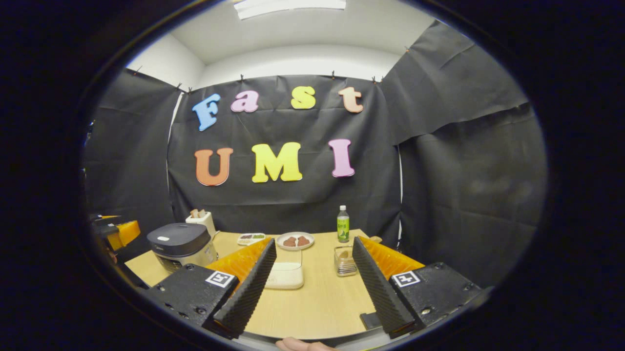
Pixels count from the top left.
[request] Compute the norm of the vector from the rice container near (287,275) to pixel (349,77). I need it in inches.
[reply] 63.3in
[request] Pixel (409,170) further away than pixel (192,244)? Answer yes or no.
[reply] yes
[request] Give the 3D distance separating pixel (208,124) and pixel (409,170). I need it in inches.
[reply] 60.7in
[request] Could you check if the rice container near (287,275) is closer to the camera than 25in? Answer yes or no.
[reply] yes
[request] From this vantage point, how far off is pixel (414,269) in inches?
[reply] 2.5in
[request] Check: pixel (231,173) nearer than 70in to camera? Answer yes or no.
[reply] yes
